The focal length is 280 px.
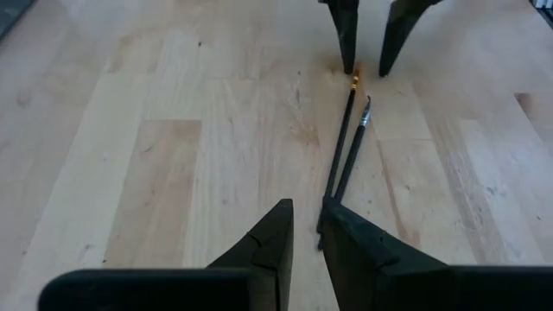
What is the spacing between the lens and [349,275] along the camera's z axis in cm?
7.4

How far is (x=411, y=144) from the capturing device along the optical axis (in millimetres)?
222

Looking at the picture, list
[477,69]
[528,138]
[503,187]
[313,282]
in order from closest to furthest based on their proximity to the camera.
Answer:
[313,282] → [503,187] → [528,138] → [477,69]

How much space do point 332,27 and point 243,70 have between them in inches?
4.41

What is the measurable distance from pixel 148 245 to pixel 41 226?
71 millimetres

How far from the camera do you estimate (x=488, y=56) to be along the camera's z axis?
11.07 inches

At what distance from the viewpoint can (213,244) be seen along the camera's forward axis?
17.6cm

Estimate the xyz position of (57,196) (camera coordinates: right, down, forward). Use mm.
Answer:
(-150, 26, 187)

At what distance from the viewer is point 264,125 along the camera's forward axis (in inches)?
8.84

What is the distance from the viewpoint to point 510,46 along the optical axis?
291 mm

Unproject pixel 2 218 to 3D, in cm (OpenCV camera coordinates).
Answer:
(-17.8, 3.9, 17.8)

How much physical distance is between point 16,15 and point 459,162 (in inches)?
16.66

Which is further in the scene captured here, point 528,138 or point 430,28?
point 430,28

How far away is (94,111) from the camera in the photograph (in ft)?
0.735

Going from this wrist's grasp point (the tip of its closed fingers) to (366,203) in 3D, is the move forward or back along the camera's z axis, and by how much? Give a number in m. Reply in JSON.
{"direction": "forward", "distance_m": 0.086}

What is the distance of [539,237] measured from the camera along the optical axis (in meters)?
0.189

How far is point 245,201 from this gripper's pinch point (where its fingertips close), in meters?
0.089

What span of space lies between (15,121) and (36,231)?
0.327ft

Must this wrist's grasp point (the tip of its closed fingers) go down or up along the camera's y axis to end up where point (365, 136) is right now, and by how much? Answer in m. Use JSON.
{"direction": "up", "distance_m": 0.037}

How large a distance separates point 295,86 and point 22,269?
226 millimetres

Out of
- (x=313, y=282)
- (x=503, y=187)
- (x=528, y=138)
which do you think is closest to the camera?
(x=313, y=282)

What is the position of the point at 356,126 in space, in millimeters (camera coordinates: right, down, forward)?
(63, -26, 229)

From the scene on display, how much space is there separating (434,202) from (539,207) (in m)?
0.077

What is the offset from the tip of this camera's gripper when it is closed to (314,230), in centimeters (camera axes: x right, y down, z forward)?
(1.3, 2.8, 7.4)

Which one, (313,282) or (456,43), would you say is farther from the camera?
(456,43)

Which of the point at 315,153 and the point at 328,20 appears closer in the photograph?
the point at 315,153

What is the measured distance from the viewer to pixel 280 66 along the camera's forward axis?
259mm
